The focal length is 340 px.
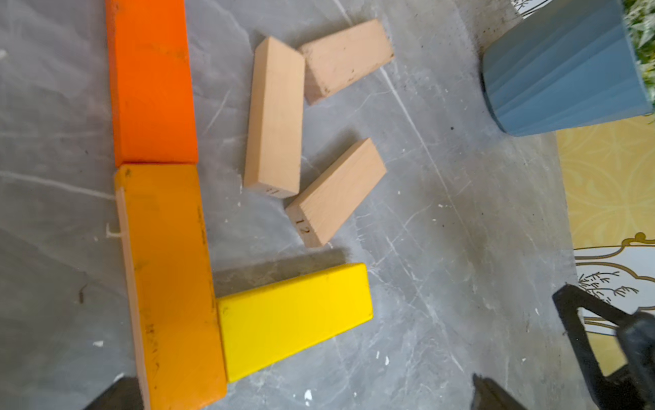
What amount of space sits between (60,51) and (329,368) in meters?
0.181

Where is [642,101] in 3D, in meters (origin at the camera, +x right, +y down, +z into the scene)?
(0.273, -0.085, 0.320)

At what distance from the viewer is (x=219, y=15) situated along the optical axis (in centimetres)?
17.1

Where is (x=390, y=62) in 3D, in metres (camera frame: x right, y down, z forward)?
(0.049, -0.106, 0.276)

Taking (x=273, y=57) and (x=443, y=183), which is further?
(x=443, y=183)

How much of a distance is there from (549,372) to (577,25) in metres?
0.330

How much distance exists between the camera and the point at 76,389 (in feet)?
0.352

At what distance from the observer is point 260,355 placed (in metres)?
0.140

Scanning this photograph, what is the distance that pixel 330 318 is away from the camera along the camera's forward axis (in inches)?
6.67

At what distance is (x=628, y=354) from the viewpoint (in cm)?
17.6

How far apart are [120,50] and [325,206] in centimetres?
11.2

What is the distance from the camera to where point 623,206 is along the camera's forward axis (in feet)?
1.794

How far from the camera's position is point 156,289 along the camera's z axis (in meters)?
0.118

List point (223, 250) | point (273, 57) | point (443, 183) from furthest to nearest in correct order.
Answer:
point (443, 183)
point (273, 57)
point (223, 250)

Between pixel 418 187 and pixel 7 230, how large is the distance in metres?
0.247

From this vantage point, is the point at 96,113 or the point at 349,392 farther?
the point at 349,392

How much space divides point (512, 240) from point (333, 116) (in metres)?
0.268

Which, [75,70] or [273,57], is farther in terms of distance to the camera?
[273,57]

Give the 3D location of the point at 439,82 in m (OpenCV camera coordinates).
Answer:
(0.104, -0.108, 0.329)

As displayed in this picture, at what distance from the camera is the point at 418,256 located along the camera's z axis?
259mm

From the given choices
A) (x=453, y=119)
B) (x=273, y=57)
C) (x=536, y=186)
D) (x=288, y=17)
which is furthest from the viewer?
(x=536, y=186)

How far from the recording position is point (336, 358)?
0.188m

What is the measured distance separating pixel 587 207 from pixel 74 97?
0.677 metres
